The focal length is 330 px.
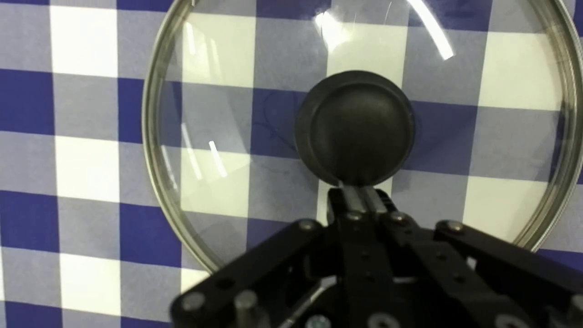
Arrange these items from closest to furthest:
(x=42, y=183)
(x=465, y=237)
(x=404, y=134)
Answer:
(x=465, y=237), (x=404, y=134), (x=42, y=183)

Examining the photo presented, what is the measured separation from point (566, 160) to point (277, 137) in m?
0.166

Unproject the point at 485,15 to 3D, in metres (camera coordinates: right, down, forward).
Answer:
(0.106, -0.083, 0.184)

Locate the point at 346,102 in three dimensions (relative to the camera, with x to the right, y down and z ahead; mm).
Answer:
(26, -30, 161)

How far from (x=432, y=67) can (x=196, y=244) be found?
0.181 meters

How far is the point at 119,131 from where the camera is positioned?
0.709 ft

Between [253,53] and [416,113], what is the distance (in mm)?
103

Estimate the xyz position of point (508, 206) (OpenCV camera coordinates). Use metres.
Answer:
(0.127, 0.024, 0.197)

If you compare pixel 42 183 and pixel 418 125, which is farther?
pixel 42 183

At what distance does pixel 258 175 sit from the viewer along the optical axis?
212 millimetres

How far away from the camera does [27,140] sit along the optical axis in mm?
223

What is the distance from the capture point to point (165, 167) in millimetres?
216

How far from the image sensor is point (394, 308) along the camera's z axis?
0.248ft

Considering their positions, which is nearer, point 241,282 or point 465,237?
point 241,282

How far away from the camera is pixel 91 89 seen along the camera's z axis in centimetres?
21.4

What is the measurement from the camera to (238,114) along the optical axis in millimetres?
207

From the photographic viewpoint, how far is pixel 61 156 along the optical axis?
0.731 feet

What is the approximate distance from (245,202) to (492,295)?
0.511 feet

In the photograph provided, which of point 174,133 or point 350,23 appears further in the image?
point 174,133

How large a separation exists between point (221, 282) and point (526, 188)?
187mm

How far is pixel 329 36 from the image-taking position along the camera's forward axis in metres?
0.195

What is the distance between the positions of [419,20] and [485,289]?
15.5cm

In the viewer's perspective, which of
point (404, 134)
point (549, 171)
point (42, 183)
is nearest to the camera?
point (404, 134)
